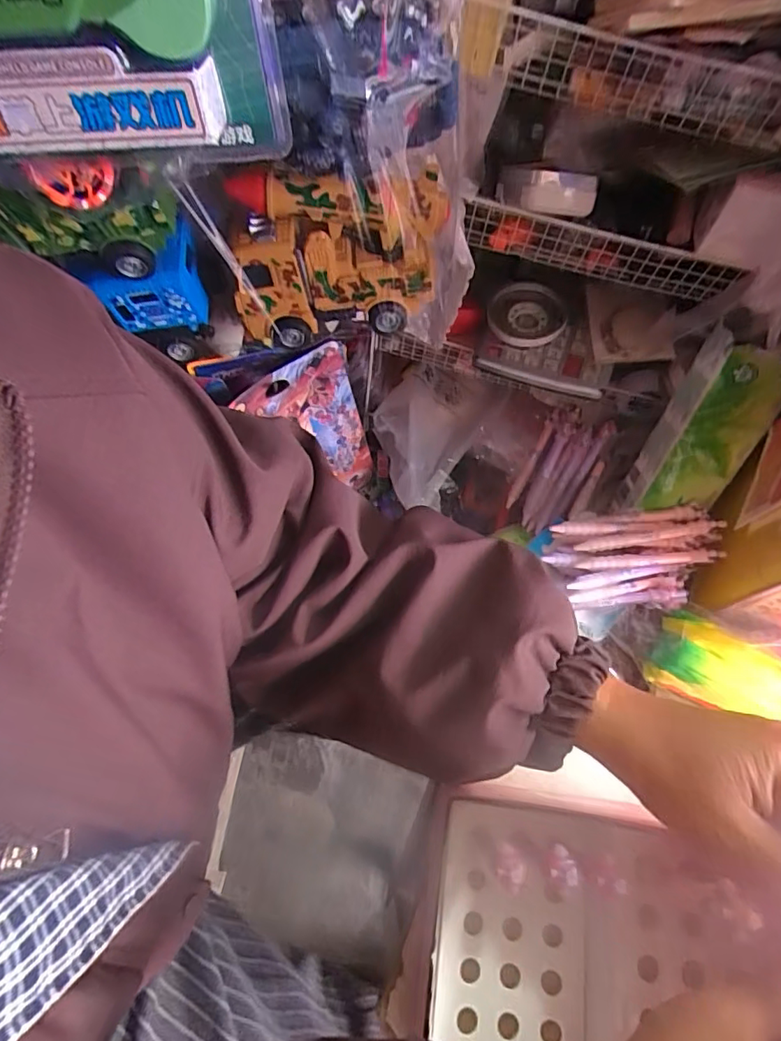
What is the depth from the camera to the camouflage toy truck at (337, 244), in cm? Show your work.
Opposite edges: (227, 195), (448, 195)
Physical span across the view ≈ 15.8 cm
Apparent span = 448 − 227 = 221 px
Focal length ≈ 540 px
Depth = focal length × physical span / apparent span = 540 × 15.8 / 221 = 38.6 cm
